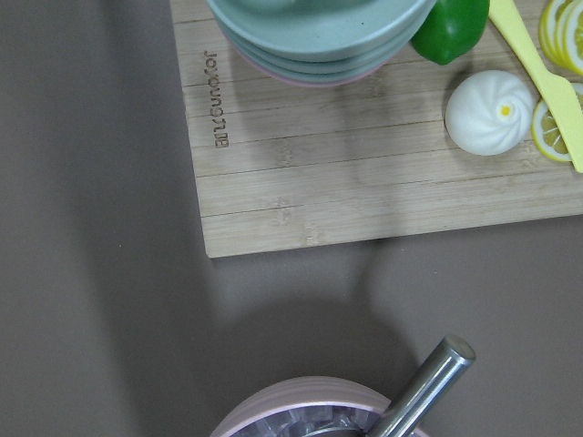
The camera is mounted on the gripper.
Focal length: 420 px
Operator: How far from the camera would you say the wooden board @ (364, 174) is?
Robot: ~32.6 centimeters.
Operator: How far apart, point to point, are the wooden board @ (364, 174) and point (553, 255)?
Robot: ~17.5 centimeters.
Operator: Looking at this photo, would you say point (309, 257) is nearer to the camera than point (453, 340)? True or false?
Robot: False.
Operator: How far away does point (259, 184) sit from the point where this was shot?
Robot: ~32.4 centimeters.
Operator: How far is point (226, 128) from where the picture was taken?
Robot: ~31.8 centimeters.
